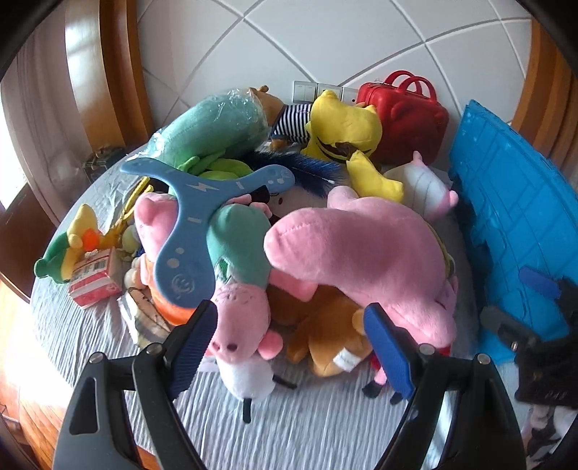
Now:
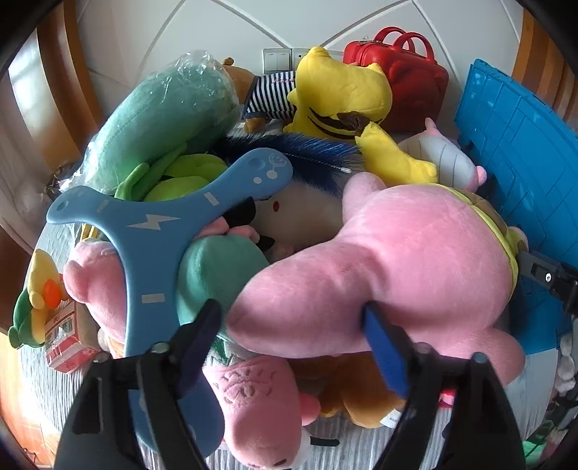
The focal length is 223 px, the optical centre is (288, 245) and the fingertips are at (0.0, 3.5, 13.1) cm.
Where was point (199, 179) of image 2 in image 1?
[233, 174]
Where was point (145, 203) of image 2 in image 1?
[198, 177]
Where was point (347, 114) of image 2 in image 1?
[342, 143]
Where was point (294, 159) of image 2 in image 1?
[298, 172]
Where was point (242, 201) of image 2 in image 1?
[261, 188]
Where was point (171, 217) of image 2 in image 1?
[214, 187]
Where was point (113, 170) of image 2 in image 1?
[173, 155]
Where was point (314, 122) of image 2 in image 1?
[320, 147]
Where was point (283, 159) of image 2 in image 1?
[289, 174]
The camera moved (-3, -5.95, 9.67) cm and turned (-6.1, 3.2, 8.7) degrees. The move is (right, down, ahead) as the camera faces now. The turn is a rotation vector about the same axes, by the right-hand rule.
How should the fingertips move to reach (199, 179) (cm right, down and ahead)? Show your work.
In image 1: (233, 174)
Lens distortion: small
Corrected for the turn = (233, 174) rotated by (6.1, -3.2, -8.7) degrees = (205, 156)
Shift in y = 156 - 179 = -23 px
Pixels from centre = 156 - 245 = -89 px
Depth = (focal length * move down - pixels from centre * move ahead) / shift = (223 * (-5.95) - (-89) * 9.67) / (-23) = (-1326.85 - (-860.63)) / (-23) = -466.22 / (-23) = 20.3 cm
Right of the camera: about -8.9 cm
Down from the camera: about -6.6 cm
Offset = (right, down, depth) - fingertips = (-8.9, -6.6, 20.3) - (0.0, 3.5, 13.1) = (-8.9, -10.1, 7.2) cm
If I closed now, would that point be between the fingertips? no
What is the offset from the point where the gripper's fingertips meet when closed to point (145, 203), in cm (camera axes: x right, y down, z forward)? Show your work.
In image 1: (198, 177)
Lens distortion: large, but it mostly cancels out here
Corrected for the turn = (198, 177) rotated by (6.1, -3.2, -8.7) degrees = (168, 165)
Shift in y = 165 - 203 = -38 px
Pixels from centre = 165 - 245 = -80 px
Depth = (focal length * move down - pixels from centre * move ahead) / shift = (223 * (-5.95) - (-80) * 9.67) / (-38) = (-1326.85 - (-773.6)) / (-38) = -553.25 / (-38) = 14.6 cm
Right of the camera: about -11.2 cm
Down from the camera: about -3.3 cm
Offset = (right, down, depth) - fingertips = (-11.2, -3.3, 14.6) - (0.0, 3.5, 13.1) = (-11.2, -6.8, 1.5) cm
If I closed now, would that point be between the fingertips? no
